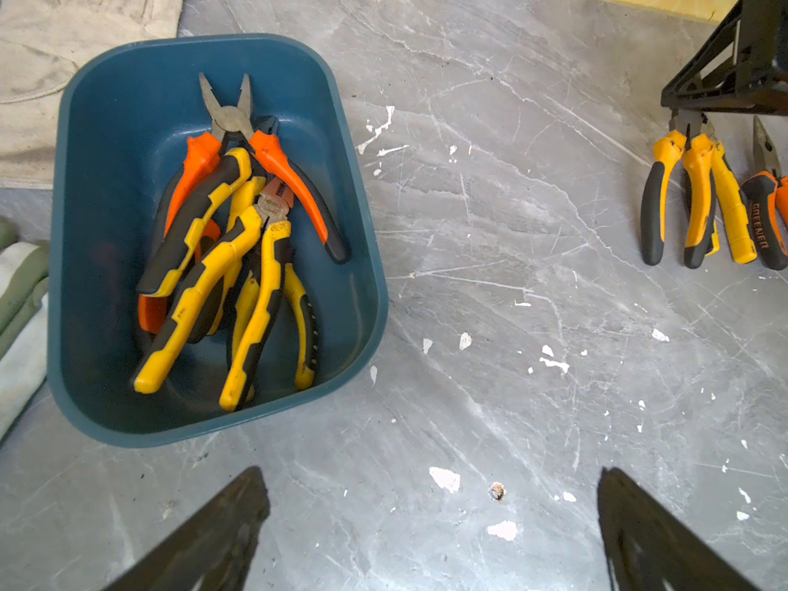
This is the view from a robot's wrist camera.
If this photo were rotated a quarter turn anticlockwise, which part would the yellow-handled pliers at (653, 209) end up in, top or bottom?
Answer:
top
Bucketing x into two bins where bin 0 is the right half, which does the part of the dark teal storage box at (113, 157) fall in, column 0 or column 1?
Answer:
column 1
